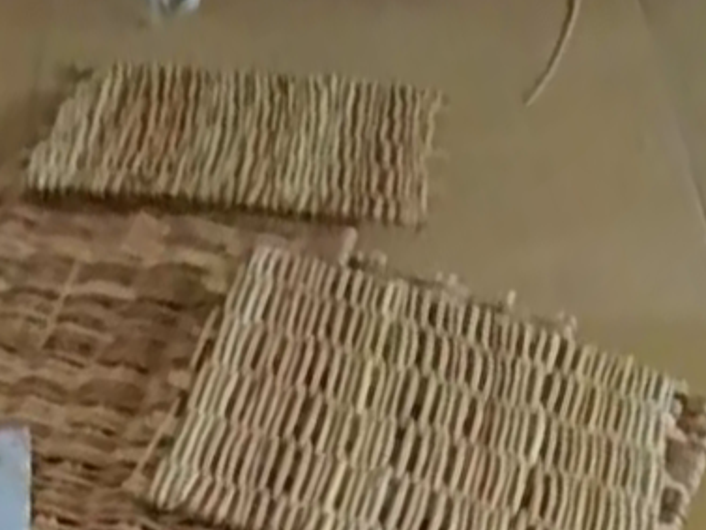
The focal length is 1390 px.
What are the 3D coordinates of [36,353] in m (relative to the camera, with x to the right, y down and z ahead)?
(-0.227, 0.063, 0.984)

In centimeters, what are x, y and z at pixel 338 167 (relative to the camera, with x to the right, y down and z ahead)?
(-1.3, -7.9, 114.2)

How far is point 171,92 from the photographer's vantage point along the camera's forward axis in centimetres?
123.5

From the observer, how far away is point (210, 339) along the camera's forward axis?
95.9 cm

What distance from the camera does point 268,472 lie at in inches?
34.74

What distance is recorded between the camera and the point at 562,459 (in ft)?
3.073

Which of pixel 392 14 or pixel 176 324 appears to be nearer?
pixel 176 324

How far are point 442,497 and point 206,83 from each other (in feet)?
1.672

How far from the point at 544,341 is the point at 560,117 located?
1.146 ft

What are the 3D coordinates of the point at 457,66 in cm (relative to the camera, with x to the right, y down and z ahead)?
(9.7, -18.5, 133.2)

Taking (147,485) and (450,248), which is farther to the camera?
(450,248)

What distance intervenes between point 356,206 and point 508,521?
12.02 inches

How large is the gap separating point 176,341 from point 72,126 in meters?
0.311

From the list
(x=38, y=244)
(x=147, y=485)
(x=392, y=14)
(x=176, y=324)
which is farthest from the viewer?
(x=392, y=14)

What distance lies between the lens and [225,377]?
937mm

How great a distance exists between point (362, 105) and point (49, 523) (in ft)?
1.729

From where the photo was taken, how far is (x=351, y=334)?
38.45 inches

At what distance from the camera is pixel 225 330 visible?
96.2 cm

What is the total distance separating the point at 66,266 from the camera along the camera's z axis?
103.8 centimetres

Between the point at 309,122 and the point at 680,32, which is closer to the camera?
the point at 309,122

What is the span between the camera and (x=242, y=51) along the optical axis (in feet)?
4.253

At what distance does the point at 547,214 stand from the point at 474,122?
11.5cm

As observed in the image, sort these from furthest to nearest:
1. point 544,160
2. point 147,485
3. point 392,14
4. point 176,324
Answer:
point 392,14
point 544,160
point 176,324
point 147,485
